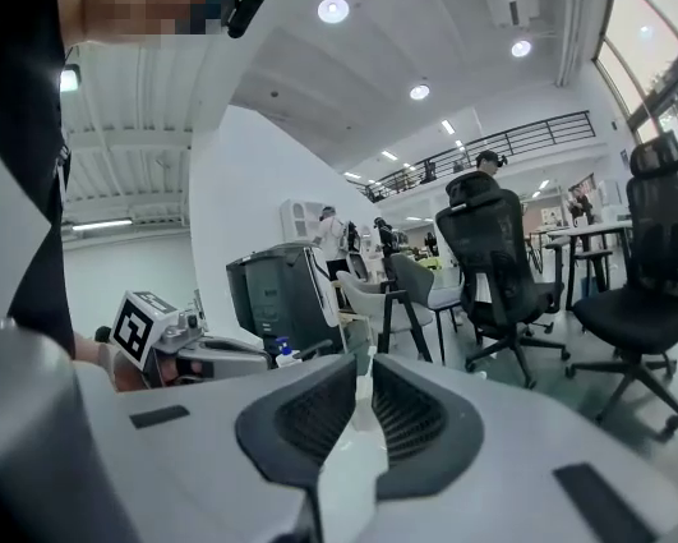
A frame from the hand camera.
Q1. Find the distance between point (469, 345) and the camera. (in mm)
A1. 1256 mm

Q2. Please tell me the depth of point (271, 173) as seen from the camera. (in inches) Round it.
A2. 114 in

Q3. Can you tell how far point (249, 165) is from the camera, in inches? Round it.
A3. 104 in

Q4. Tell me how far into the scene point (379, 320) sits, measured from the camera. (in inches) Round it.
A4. 41 in

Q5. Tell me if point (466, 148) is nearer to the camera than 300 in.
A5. Yes

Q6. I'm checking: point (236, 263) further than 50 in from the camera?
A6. Yes

